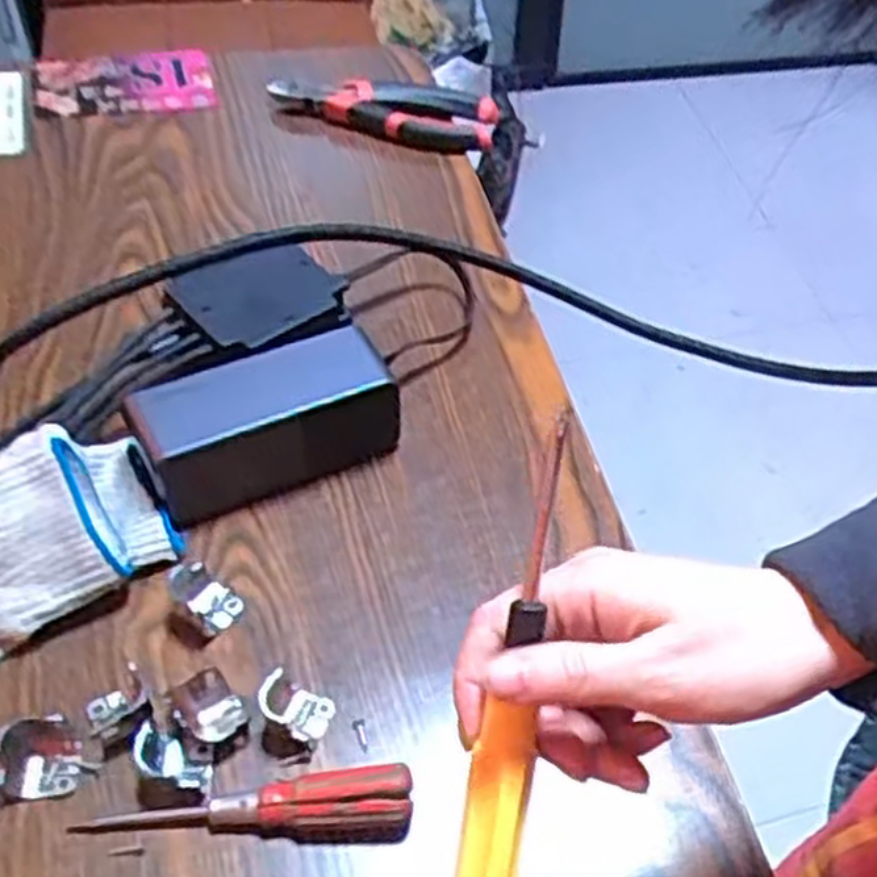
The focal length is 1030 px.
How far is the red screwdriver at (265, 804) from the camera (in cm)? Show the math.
Edges: (71, 832), (411, 791)
Real size across the view: about 14.3 cm
Apparent size = sqrt((411 - 71)^2 + (832 - 791)^2) = 342 px
Distance from the camera = focal length * real size / apparent size = 1030 * 14.3 / 342 = 43.1 cm
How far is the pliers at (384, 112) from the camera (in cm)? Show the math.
Edges: (266, 86), (496, 132)
Real size across the view: about 17.3 cm
Apparent size = sqrt((496 - 266)^2 + (132 - 86)^2) = 235 px
Distance from the camera = focal length * real size / apparent size = 1030 * 17.3 / 235 = 75.8 cm
